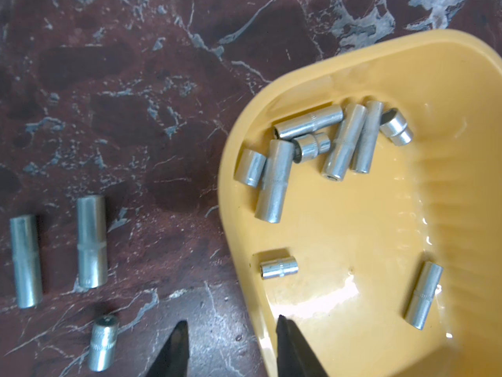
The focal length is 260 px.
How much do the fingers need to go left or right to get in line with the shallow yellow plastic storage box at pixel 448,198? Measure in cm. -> 14.9 cm right
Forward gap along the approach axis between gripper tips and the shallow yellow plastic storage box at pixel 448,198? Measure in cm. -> 9.7 cm
